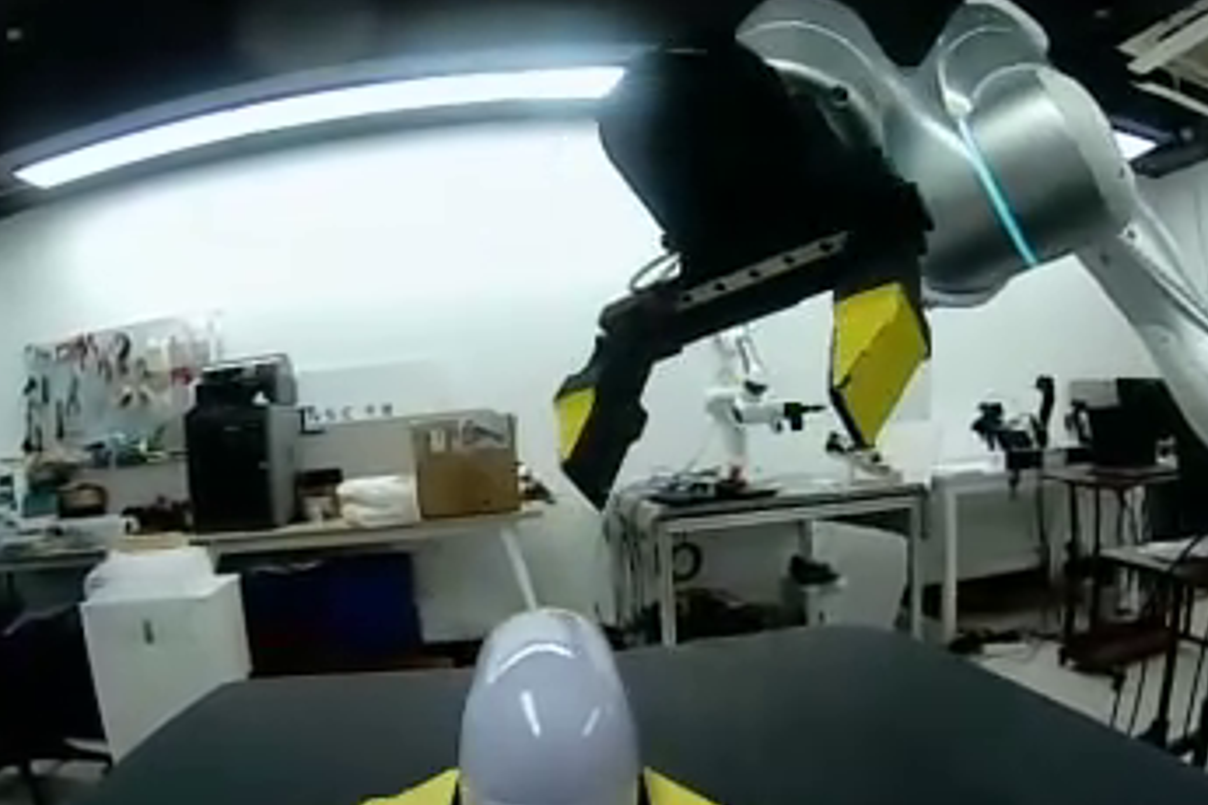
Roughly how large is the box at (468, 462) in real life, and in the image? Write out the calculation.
Physical size ≈ 34.6 cm
Edges: (416, 467), (517, 459)
Size in pixels = √((517 − 416)² + (467 − 459)²) = 101 px
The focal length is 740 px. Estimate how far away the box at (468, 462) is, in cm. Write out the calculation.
Depth = focal length × physical size / size in pixels = 740 × 34.6 / 101 = 253.5 cm
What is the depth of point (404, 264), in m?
3.049
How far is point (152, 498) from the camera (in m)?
2.968
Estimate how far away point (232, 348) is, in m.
3.014
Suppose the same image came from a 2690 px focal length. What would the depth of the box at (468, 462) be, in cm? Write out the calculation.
Depth = focal length × physical size / size in pixels = 2690 × 34.6 / 101 = 921.5 cm
